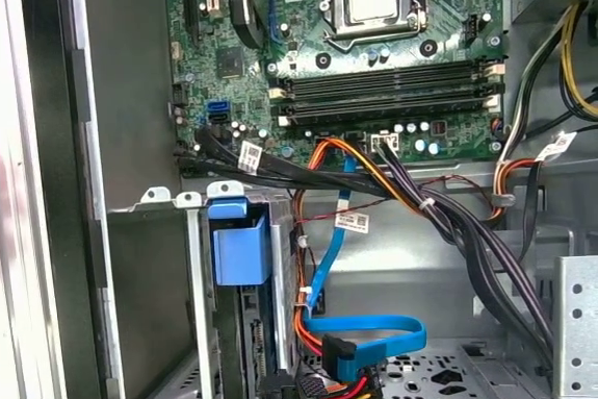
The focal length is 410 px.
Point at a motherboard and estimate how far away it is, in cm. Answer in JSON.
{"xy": [287, 65], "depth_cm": 31.4}
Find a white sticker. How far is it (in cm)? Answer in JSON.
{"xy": [250, 152], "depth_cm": 25.2}
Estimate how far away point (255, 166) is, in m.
0.26
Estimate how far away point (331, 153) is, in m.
0.31
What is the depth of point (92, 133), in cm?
18.5
